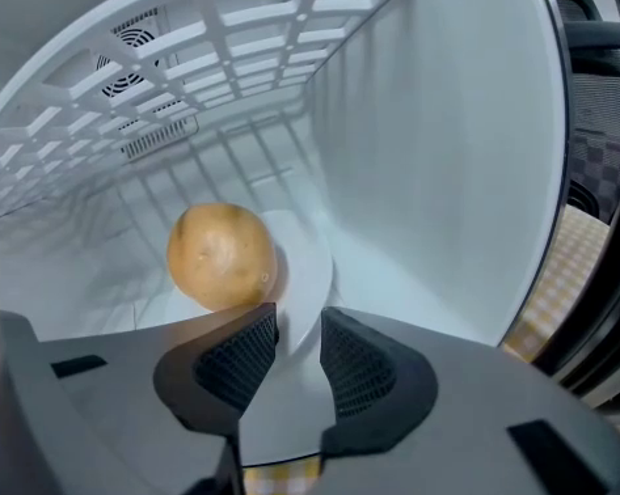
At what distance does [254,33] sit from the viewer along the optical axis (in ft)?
0.41

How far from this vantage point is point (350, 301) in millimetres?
145

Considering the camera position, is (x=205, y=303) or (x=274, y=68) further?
(x=205, y=303)

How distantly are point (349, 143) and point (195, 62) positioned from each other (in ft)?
0.36

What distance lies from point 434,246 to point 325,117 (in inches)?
5.26

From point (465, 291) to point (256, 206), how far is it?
0.21 meters

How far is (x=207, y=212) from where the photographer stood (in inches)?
5.14

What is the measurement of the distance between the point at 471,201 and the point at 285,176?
0.610 feet

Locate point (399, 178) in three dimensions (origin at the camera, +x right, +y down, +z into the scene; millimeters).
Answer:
(50, -36, 100)

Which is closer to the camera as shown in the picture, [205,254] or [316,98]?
[205,254]

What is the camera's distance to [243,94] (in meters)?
0.14

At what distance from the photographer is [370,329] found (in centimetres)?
8.5

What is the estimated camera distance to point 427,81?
5.4 centimetres

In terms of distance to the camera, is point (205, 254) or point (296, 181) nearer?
point (205, 254)

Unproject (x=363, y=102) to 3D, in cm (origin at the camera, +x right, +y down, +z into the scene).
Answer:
(3.3, -8.2, 9.4)

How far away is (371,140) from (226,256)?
11.6 cm

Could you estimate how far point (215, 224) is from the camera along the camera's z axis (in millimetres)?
122

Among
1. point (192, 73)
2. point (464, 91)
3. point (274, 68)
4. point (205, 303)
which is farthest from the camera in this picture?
point (205, 303)

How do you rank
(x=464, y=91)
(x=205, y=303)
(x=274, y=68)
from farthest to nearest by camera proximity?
(x=205, y=303) → (x=274, y=68) → (x=464, y=91)

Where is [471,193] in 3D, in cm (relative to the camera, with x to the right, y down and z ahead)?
(6.3, -1.8, 6.3)

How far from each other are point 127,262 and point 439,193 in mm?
324

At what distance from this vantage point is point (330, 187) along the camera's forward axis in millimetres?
203

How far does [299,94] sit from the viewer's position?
0.17 m
